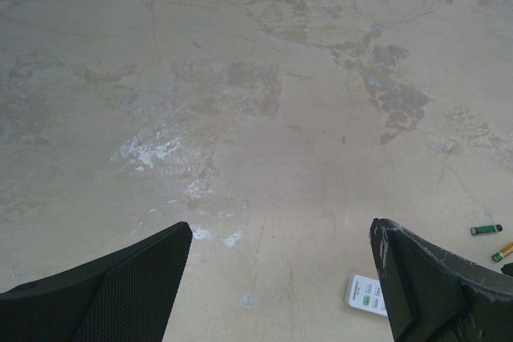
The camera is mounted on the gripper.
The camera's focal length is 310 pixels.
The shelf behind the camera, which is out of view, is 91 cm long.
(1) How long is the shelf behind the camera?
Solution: 91 cm
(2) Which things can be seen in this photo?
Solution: A white object with small buttons that looks like a remote, two small cylinders that look like batteries, two dark gripper fingers and a worn, pale surface are in view.
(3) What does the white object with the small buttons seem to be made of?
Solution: It seems to be made of plastic.
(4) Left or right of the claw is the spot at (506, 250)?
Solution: right
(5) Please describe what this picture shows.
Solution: Two dark gripper fingers reach over a scuffed greyish-beige surface, with a partly hidden white remote-like object and two small battery-like cylinders towards the lower right.
